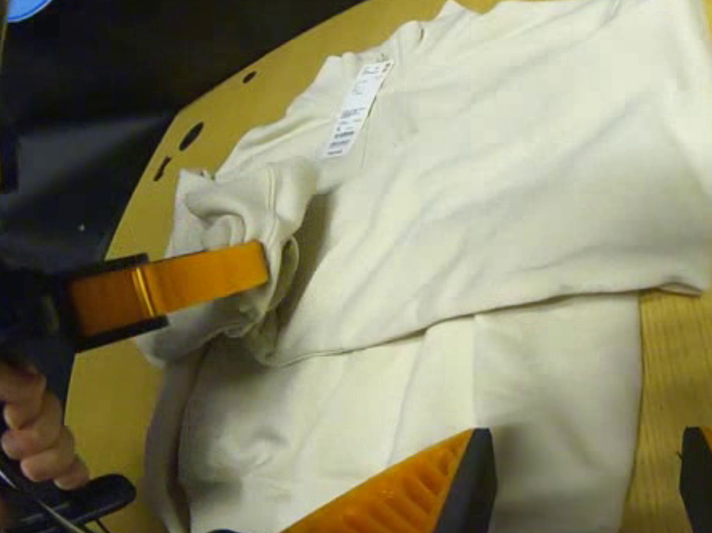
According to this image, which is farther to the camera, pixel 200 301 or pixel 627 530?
pixel 200 301

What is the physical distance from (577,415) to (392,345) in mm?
117

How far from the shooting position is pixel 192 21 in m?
0.647

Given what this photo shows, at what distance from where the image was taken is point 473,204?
0.271 metres

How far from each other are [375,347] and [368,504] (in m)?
0.163

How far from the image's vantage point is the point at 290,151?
0.490 m

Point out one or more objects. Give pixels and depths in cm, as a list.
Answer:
- cuff (237, 225): 33.6 cm

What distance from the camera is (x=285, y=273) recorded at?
13.21 inches

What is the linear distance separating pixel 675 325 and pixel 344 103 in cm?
38.5

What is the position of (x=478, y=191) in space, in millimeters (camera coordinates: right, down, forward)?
(67, -47, 275)

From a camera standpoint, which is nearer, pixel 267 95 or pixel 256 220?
pixel 256 220

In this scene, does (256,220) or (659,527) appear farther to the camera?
(256,220)

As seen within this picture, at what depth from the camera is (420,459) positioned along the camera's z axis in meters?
0.146

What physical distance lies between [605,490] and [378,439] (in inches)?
4.73

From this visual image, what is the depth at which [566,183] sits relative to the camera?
0.221 m

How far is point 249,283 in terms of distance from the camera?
29.5 cm

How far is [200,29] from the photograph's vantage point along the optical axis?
0.662 metres

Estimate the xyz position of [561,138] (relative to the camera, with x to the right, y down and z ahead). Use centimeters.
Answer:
(10.8, -7.8, 25.2)
